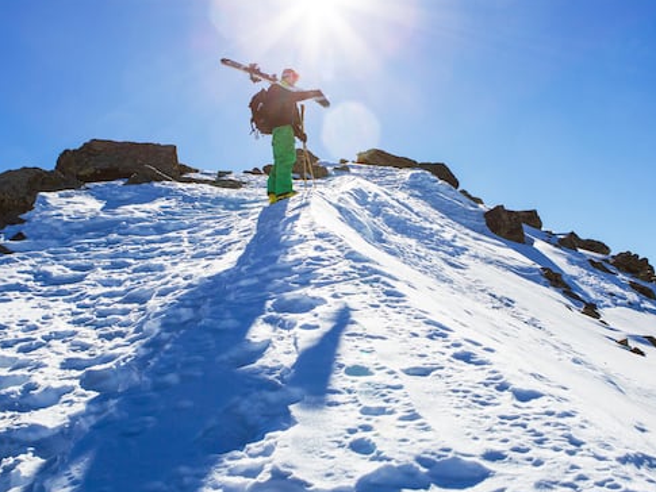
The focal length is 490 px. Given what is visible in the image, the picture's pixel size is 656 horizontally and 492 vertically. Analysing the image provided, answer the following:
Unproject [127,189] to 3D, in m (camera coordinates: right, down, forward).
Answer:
(-6.57, -1.88, 16.39)

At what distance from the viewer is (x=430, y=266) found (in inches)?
447

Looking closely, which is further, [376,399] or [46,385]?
[46,385]

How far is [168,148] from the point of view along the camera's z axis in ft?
72.4

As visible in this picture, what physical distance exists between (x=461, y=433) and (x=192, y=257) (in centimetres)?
730

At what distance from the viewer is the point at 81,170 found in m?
19.3

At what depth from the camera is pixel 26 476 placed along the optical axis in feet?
12.2

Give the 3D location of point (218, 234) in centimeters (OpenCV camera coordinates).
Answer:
(-251, -29, 1146)

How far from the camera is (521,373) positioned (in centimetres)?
440

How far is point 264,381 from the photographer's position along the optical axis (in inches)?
170

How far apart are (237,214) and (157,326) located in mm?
7966

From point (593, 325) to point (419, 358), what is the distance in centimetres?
998

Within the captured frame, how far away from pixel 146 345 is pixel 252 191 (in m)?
13.3

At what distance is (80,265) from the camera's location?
9.54 meters

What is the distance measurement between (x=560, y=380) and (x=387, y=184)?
1903 cm

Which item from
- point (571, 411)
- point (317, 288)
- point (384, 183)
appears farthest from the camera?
point (384, 183)

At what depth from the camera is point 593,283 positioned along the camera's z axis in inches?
736

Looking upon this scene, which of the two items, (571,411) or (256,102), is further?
(256,102)

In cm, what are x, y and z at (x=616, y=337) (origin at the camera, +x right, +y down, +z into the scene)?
(707, 222, 1200)

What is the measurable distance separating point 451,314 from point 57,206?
11.5 m

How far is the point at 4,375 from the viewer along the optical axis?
5278 millimetres

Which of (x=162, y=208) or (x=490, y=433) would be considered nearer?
(x=490, y=433)

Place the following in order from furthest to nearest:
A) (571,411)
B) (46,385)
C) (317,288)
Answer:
(317,288) → (46,385) → (571,411)
